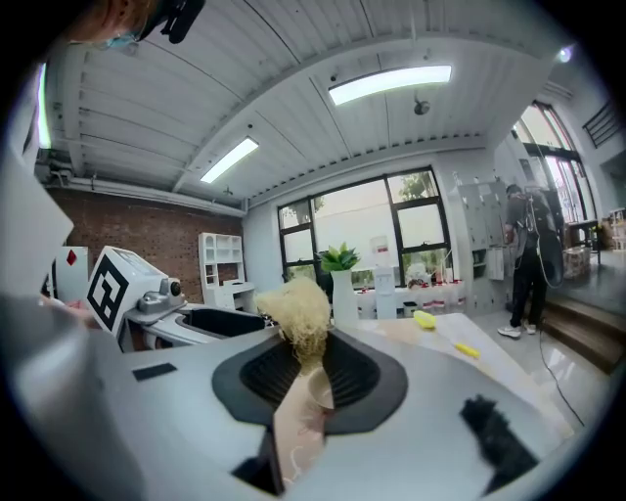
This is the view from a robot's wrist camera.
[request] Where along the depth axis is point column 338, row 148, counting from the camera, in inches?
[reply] roughly 87.7 in
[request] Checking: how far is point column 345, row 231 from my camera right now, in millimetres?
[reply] roughly 2975 mm
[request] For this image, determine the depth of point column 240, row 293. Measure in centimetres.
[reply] roughly 333.4 cm
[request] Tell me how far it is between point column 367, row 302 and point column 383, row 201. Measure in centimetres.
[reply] roughly 192.8 cm
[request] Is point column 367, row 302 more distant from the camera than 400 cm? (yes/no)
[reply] no
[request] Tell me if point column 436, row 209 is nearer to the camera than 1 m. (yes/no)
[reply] no
